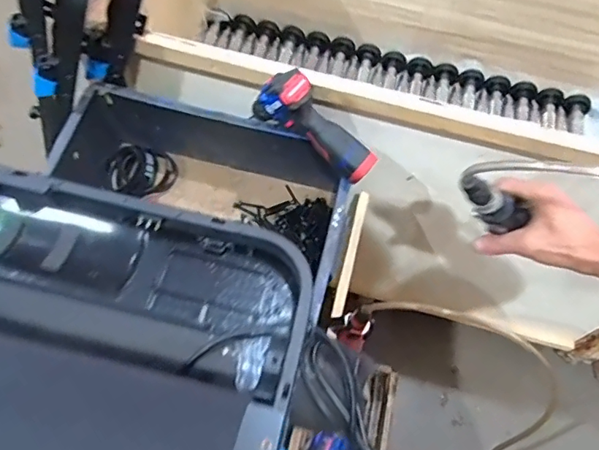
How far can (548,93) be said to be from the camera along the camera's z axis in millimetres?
1333

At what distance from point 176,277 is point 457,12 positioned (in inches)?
41.62

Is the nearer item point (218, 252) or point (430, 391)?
point (218, 252)

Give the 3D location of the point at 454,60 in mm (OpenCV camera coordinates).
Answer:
(424, -450, 1401)

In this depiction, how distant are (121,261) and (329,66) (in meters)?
0.925

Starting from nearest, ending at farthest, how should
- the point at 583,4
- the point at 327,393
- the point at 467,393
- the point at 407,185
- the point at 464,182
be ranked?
the point at 464,182
the point at 327,393
the point at 407,185
the point at 583,4
the point at 467,393

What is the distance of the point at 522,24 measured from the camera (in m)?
1.282

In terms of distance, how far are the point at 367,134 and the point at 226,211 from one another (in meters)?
0.294

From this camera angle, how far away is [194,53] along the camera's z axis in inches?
31.62

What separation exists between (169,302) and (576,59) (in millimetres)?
1262

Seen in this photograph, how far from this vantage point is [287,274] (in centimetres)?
58.9

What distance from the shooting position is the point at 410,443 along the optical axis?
4.590ft

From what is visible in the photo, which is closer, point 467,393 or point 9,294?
point 9,294

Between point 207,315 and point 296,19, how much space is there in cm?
107.1

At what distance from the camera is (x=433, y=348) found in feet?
4.577

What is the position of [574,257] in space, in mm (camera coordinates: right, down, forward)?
(269, 32, 501)

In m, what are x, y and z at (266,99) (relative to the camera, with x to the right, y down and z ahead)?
(-0.049, -0.187, 0.766)

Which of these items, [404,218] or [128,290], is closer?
[128,290]

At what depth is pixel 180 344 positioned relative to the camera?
558 millimetres

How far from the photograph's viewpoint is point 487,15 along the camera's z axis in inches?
50.34

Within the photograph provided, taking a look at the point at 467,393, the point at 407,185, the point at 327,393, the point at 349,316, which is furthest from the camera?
the point at 467,393

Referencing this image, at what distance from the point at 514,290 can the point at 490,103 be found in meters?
0.479

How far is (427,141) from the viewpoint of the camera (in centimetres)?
86.7
